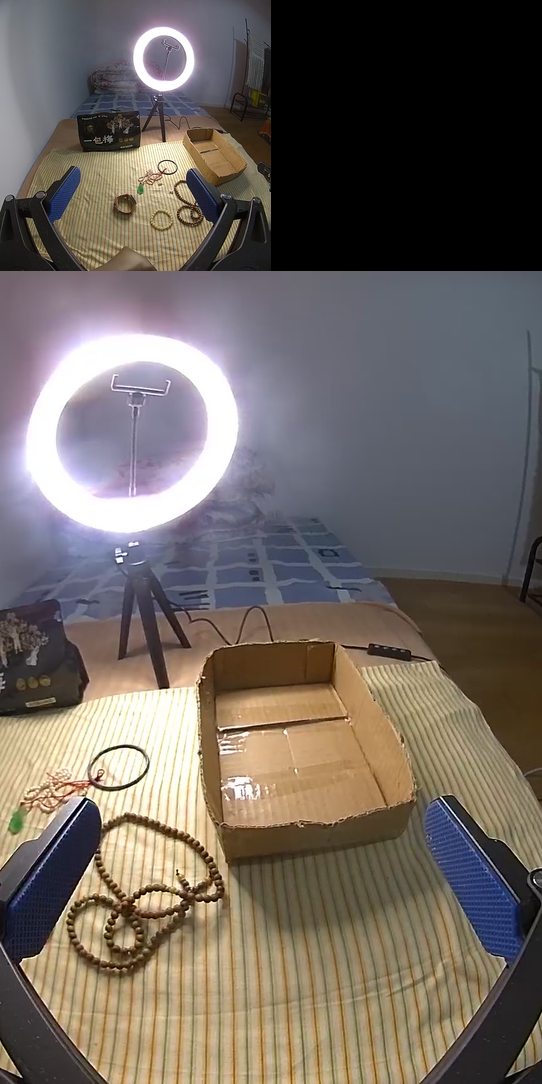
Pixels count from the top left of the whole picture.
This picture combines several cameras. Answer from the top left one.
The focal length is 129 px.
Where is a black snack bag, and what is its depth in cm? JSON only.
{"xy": [108, 131], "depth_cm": 47.0}
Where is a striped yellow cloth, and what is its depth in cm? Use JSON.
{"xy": [94, 219], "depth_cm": 26.3}
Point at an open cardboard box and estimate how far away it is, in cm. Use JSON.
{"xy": [213, 155], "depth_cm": 44.0}
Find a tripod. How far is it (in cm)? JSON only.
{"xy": [160, 98], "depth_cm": 50.5}
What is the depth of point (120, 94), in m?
1.182
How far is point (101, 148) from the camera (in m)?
0.481
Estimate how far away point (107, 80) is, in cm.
116.9
